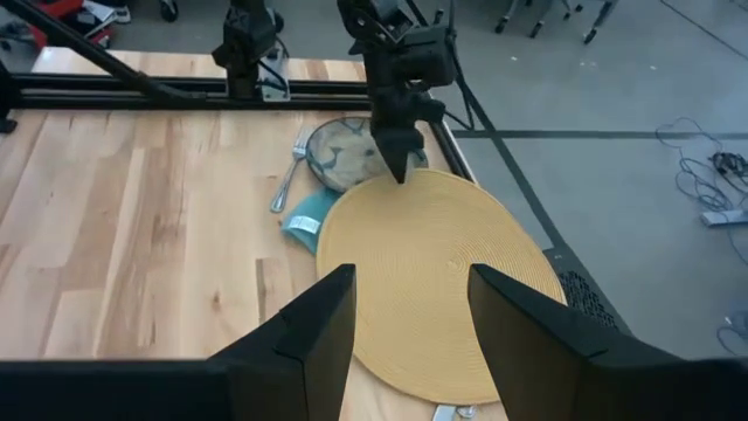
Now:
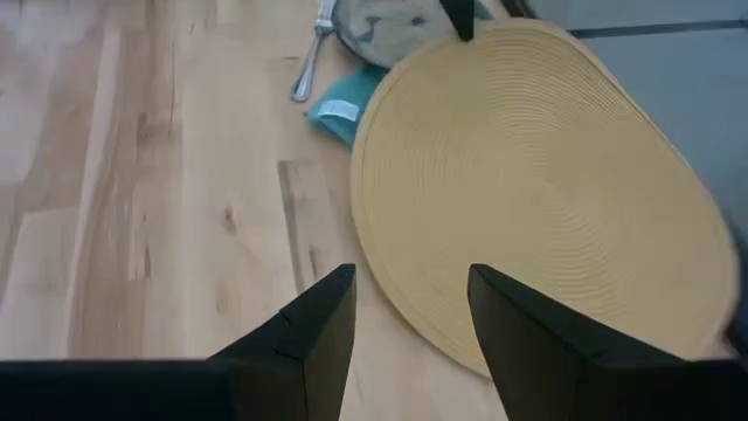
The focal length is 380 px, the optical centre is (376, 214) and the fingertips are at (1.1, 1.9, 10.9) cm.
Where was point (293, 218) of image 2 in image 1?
[264, 303]
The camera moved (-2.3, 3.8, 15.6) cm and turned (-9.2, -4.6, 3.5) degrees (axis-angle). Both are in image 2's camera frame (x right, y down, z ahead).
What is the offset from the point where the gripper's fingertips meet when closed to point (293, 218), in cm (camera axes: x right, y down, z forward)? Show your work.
In image 1: (264, 303)
Lens distortion: small
Without the rotation = (264, 303) rotated by (9.2, 4.6, -3.5) degrees = (302, 245)
Shift in y = 245 - 218 = 27 px
Pixels from centre = 245 - 214 = 31 px
Depth = (focal length * move down - pixels from centre * move ahead) / shift = (380 * 3.8 - 31 * 15.6) / 27 = (1444 - 483.6) / 27 = 960.4 / 27 = 35.6 cm
Right of the camera = (x - centre x) * depth / focal length = (293 - 376) * 35.6 / 380 = -7.8 cm
Down from the camera = (y - centre y) * depth / focal length = (218 - 214) * 35.6 / 380 = 0.4 cm
From the fingertips = (right, down, depth) - fingertips = (-7.8, 0.4, 35.6) - (1.1, 1.9, 10.9) = (-8.9, -1.5, 24.7) cm
If I closed now, would that point be between the fingertips? no
